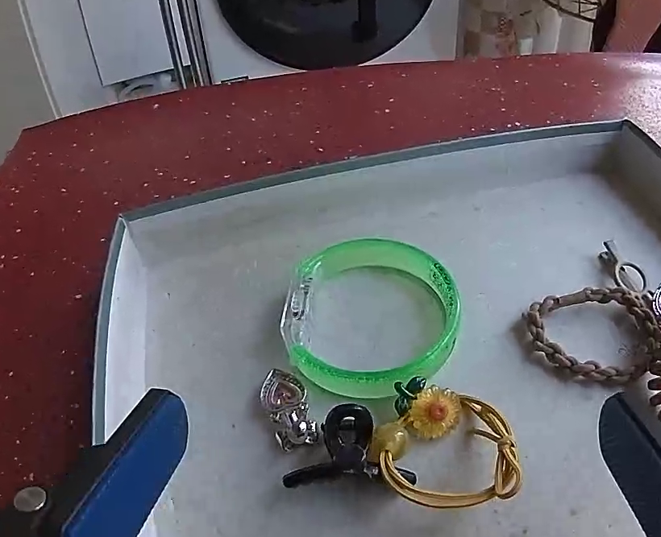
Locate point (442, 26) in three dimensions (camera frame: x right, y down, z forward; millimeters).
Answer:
(257, -578, 1067)

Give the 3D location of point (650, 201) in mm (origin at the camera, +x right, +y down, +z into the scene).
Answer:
(181, -38, 240)

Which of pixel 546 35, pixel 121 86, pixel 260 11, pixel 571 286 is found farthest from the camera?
pixel 121 86

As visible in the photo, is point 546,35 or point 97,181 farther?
point 546,35

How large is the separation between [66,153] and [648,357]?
0.401 meters

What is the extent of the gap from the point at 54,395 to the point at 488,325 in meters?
0.200

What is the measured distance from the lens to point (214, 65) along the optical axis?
1.055 meters

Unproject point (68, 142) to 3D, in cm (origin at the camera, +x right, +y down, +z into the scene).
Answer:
(-21.7, -9.9, 35.7)

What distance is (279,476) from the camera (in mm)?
168

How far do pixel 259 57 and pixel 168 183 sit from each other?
0.869 metres

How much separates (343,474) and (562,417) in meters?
0.085

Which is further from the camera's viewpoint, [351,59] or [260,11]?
[351,59]

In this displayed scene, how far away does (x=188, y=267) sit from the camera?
9.49 inches

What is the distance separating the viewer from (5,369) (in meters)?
0.214

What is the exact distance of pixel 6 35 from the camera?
0.632 meters

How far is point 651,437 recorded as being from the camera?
0.078 m

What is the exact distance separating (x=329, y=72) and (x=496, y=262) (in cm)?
23.6

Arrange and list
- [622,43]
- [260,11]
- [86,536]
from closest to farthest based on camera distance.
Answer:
[86,536]
[622,43]
[260,11]

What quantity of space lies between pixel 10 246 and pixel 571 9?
0.937 m

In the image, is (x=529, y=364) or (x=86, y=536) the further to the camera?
(x=529, y=364)

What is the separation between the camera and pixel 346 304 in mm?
216

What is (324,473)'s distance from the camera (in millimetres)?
153

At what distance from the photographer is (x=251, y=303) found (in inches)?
8.77
